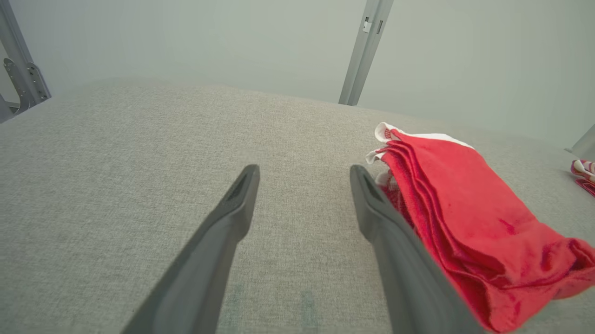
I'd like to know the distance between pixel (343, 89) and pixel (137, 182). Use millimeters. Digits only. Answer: 647
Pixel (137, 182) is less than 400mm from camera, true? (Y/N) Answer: Y.
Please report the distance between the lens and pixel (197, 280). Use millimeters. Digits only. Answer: 61
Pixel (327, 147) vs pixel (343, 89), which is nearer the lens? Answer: pixel (327, 147)
